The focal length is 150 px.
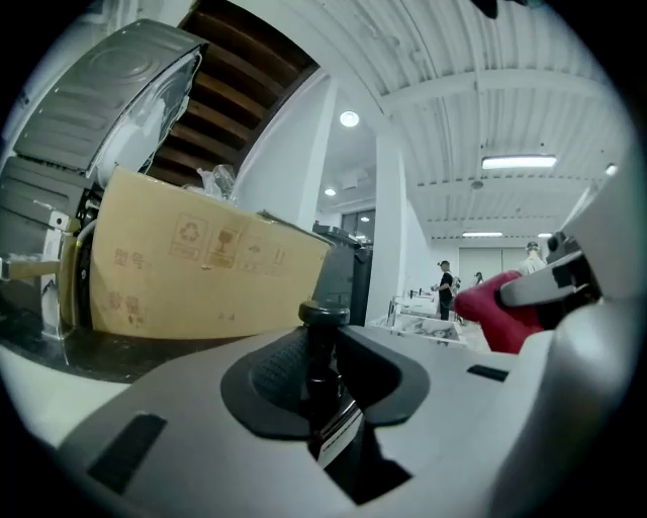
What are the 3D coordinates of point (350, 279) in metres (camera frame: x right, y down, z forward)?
(0.229, 0.198, 1.147)

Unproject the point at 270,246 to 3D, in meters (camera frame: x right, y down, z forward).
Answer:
(-0.105, -0.016, 0.312)

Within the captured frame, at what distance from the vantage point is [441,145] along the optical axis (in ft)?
4.969

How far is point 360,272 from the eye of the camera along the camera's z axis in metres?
1.430

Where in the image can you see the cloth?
(495, 310)

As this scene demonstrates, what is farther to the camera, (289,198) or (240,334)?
(289,198)

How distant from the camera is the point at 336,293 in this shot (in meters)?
1.005

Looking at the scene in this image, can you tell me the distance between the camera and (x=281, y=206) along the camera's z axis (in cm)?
79.4

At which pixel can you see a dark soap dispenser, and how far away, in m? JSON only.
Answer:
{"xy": [320, 350], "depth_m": 0.097}

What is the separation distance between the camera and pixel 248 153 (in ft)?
4.957

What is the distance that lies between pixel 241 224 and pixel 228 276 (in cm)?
10.2

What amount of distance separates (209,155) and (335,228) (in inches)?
62.80

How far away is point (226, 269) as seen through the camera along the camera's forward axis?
0.257 meters

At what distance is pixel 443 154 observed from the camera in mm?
1650

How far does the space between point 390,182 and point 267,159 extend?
3.750 ft

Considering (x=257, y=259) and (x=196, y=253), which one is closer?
(x=196, y=253)

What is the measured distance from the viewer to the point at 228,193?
0.384 meters

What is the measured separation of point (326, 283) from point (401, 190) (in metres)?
1.081

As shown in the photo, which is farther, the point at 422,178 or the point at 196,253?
the point at 422,178
